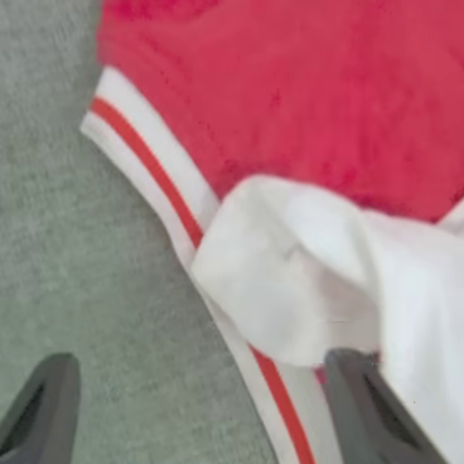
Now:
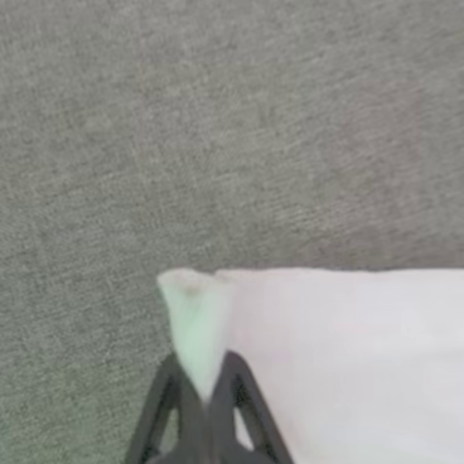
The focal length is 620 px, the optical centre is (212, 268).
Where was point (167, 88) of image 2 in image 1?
out of view
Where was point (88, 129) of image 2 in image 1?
out of view
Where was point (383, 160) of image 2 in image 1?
out of view
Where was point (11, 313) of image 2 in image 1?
out of view
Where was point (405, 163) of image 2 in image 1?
out of view
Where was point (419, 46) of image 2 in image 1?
out of view
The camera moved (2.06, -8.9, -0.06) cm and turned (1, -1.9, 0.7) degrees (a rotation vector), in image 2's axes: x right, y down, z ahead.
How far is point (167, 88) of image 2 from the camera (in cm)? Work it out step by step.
Same point in image 1: out of view, so can't triangulate
Depth by eye ≈ 15.7 cm
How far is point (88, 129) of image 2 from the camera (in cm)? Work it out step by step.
Same point in image 1: out of view, so can't triangulate
Depth by eye ≈ 15.5 cm
